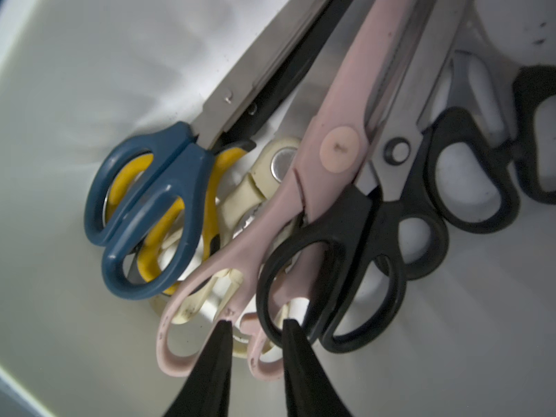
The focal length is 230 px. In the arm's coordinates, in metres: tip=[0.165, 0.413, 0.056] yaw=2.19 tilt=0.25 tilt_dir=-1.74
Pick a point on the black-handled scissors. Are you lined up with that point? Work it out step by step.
Black-handled scissors: at (358, 226)
Spot straight below the gripper: (258, 329)
Gap right in the picture ≈ 0.036 m
Gap up in the picture ≈ 0.044 m
Picture right, in the arm's axes = (cos(yaw), sin(yaw)) = (cos(2.19), sin(2.19)) = (-0.580, 0.814)
Picture up, in the arm's axes = (-sin(yaw), cos(yaw)) = (-0.814, -0.580)
Move = gap right × picture right + gap up × picture up = 0.036 × (-0.580, 0.814) + 0.044 × (-0.814, -0.580) = (-0.057, 0.004) m
Target = tip + move = (0.165, 0.413) + (-0.057, 0.004) = (0.108, 0.417) m
Distance to move = √((-0.057)² + 0.004²) = 0.057 m
Lined up (within 0.02 m)? 0.057 ≥ 0.02, so no
